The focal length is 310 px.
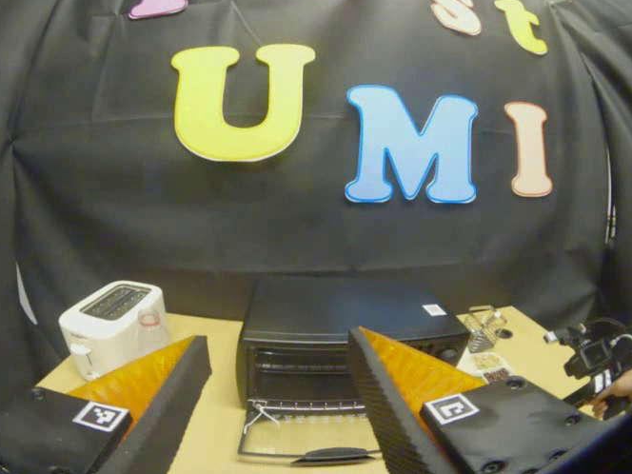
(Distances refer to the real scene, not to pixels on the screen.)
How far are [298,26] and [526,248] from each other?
0.987 m

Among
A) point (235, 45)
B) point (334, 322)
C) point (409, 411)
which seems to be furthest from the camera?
point (235, 45)

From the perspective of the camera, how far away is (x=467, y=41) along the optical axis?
0.625 m

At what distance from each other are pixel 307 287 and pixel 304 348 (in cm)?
19.9

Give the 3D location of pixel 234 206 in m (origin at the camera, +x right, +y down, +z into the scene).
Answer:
(-0.189, -0.081, 0.687)

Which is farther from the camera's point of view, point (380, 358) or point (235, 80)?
point (235, 80)

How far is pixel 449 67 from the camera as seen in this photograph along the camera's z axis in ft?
2.120

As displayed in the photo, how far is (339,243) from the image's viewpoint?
0.742 meters

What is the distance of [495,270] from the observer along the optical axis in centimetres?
81.0

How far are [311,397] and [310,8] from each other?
994 mm

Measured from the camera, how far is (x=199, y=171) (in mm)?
653

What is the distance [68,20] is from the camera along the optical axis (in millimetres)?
451

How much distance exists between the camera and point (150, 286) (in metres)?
0.576

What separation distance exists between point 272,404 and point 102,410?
0.449 meters

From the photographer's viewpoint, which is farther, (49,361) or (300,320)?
(49,361)

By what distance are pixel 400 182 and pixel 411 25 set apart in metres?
0.499

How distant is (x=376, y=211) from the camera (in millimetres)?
725

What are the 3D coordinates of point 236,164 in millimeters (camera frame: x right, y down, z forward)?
(-180, -188, 658)

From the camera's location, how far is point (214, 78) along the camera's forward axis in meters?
0.609

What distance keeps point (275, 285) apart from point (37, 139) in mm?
784

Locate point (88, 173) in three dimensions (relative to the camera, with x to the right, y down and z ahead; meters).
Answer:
(-0.578, -0.170, 0.602)

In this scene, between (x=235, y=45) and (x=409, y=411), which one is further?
(x=235, y=45)

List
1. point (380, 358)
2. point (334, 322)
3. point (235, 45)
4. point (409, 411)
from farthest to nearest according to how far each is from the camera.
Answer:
point (235, 45)
point (334, 322)
point (380, 358)
point (409, 411)
